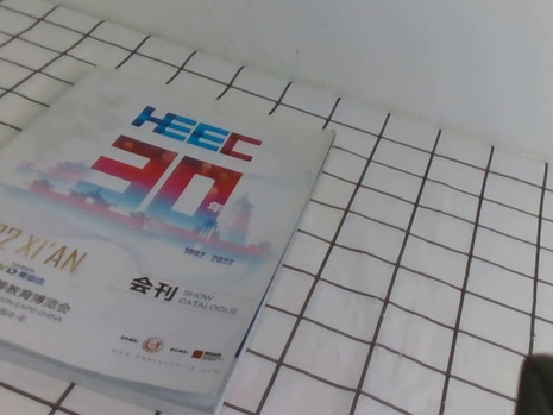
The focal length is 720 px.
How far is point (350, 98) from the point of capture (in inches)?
25.28

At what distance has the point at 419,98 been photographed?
2.042 ft

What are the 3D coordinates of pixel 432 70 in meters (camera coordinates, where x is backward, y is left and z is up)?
(-0.601, -0.130, 0.114)

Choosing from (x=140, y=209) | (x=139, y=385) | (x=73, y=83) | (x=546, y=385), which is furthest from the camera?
(x=73, y=83)

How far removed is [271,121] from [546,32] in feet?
0.725

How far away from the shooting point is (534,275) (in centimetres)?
51.4

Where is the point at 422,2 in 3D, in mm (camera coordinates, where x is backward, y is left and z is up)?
(-565, -114, 160)

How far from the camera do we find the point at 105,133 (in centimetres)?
53.5

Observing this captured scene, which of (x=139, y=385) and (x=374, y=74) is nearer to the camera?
(x=139, y=385)

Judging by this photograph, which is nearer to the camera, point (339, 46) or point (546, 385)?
point (546, 385)

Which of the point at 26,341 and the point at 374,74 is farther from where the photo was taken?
the point at 374,74

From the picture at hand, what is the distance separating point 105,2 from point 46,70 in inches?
4.26

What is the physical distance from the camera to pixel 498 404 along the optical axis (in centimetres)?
42.4

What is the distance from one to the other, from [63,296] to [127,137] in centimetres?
16.0

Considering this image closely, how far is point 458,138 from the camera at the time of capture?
0.625 metres

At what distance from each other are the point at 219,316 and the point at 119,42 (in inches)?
12.53

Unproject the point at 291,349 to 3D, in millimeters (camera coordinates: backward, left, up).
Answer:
(-426, -9, -84)

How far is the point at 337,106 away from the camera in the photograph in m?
0.627

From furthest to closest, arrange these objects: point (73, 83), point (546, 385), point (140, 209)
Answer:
point (73, 83) > point (140, 209) > point (546, 385)

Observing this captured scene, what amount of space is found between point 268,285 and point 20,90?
0.855 feet

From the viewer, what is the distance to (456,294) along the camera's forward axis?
1.590ft

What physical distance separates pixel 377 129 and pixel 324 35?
3.60 inches

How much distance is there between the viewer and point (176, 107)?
1.898 feet
